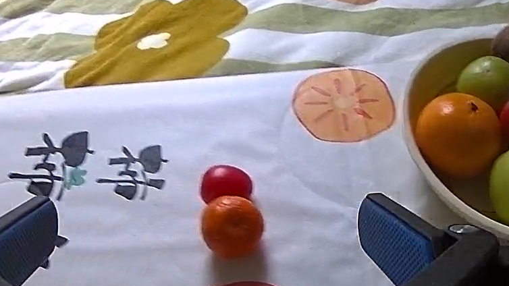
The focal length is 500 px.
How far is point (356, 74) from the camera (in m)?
0.42
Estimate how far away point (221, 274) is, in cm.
30.2
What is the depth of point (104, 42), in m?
0.83
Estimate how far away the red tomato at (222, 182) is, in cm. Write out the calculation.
True size ≈ 3.4 cm
Edge pixels: (200, 185), (251, 179)
Size in the image = sqrt((251 - 200)^2 + (185 - 179)^2) = 51 px
Depth = focal length * true size / size in the image = 500 * 3.4 / 51 = 33.3 cm
